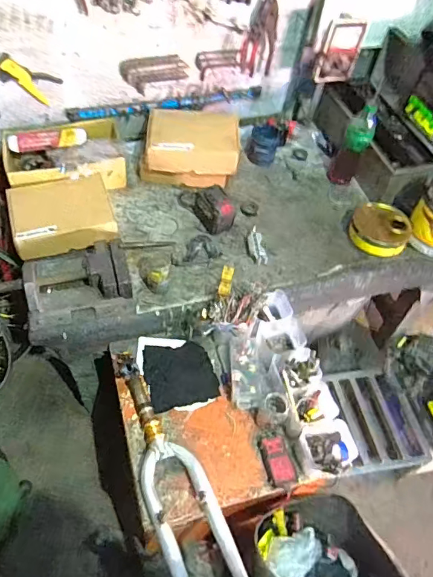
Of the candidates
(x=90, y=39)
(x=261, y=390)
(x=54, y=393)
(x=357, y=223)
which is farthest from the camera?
(x=54, y=393)

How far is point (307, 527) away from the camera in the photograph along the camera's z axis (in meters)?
1.258

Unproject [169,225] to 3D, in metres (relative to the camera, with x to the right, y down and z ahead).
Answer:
(-0.136, -0.183, 1.326)

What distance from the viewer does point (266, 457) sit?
103.0cm

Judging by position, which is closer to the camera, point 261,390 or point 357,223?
point 261,390

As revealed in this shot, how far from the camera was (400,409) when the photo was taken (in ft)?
4.841

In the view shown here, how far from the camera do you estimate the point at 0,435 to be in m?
1.479

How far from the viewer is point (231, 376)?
111.1cm

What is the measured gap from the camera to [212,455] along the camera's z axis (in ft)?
3.367

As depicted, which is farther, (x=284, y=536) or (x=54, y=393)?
(x=54, y=393)

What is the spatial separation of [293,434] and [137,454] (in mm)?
353

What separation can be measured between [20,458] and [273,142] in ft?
4.251

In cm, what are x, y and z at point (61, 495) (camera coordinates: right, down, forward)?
(-46.4, 62.0, 135.8)

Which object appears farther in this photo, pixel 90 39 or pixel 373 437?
pixel 373 437

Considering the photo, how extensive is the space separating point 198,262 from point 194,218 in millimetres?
175

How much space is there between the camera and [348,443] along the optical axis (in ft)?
3.375

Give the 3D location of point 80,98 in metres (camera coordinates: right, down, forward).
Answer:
(-0.405, -0.562, 1.331)

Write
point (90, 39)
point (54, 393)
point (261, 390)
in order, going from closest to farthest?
1. point (261, 390)
2. point (90, 39)
3. point (54, 393)

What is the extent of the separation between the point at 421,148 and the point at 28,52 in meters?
1.228

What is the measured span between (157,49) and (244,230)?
57.9 cm

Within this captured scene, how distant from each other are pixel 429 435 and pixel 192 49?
1.357 m

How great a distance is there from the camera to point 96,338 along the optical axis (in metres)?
1.155

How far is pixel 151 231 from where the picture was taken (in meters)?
1.303
